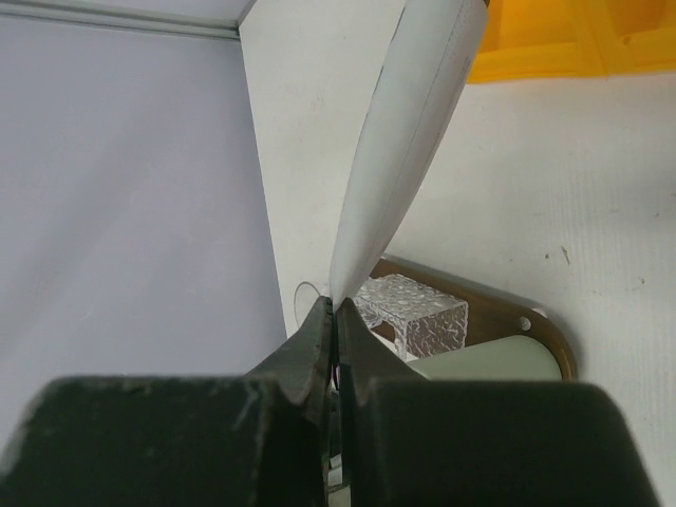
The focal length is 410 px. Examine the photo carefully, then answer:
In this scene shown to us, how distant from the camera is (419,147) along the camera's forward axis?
0.136m

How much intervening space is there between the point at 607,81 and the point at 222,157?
0.741 m

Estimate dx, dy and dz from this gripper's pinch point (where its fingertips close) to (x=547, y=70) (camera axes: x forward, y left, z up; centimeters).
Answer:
(13.9, -14.9, 15.0)

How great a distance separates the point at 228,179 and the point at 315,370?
85.7cm

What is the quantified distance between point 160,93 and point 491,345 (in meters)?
0.789

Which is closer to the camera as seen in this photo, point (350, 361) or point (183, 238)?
point (350, 361)

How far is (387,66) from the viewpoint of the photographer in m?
0.142

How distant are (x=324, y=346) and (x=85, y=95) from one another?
2.804 feet

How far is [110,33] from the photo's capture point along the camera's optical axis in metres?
0.764

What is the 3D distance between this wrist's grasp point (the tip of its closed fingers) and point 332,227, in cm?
49.3

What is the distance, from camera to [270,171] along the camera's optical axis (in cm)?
79.8

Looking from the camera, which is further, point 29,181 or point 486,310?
point 29,181

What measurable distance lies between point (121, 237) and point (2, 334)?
0.802 feet

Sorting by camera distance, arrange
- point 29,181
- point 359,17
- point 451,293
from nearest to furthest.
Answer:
point 451,293, point 359,17, point 29,181

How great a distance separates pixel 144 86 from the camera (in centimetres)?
79.5

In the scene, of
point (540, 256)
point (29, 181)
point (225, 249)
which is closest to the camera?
point (540, 256)

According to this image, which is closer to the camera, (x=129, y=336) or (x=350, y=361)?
(x=350, y=361)

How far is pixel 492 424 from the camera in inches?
1.26

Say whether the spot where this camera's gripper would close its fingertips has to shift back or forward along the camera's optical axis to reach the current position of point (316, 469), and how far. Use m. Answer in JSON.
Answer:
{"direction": "back", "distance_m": 0.085}

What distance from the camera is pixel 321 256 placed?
0.679 metres

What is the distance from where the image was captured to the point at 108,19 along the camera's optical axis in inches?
29.34

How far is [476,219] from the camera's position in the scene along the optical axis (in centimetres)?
40.2

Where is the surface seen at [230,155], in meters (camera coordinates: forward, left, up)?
(0.886, 0.235, 0.217)

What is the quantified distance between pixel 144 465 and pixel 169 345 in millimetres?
871

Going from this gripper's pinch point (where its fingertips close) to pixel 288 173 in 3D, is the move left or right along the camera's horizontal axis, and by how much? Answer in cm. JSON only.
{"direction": "left", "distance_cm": 8.9}

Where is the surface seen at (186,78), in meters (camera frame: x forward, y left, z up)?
(0.837, 0.314, 0.365)

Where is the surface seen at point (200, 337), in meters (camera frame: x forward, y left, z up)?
(0.852, 0.290, -0.168)
